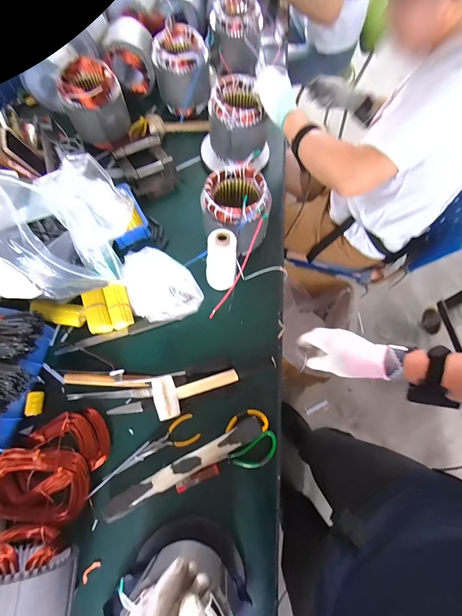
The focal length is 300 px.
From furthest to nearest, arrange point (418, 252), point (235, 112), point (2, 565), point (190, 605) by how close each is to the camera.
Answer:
point (418, 252) → point (235, 112) → point (2, 565) → point (190, 605)

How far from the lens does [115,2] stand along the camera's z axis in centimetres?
95.9

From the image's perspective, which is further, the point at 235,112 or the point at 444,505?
the point at 235,112

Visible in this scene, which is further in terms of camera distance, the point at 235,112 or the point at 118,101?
the point at 118,101

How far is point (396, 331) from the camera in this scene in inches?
60.89

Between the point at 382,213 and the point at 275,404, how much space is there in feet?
2.058

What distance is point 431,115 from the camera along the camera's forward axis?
668 mm

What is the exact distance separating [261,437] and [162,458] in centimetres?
20.1

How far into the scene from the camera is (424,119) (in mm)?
677

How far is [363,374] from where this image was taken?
18.53 inches

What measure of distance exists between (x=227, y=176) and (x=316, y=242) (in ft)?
1.577

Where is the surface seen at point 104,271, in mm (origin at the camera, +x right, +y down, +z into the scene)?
(-268, -77, 628)

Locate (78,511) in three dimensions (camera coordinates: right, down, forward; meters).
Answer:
(-0.283, 0.378, 0.551)

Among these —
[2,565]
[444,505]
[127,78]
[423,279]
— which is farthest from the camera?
[423,279]

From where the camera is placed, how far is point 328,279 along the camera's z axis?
113.6 centimetres

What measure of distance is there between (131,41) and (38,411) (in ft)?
3.400

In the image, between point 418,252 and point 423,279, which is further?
point 423,279

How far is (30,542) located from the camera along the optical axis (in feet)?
1.716

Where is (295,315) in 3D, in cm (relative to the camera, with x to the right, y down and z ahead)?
(26.8, 3.0, 123.0)

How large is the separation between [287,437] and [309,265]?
2.390ft

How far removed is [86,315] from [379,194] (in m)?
0.819

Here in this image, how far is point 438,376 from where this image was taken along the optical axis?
40.9 centimetres

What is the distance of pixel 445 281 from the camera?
62.21 inches
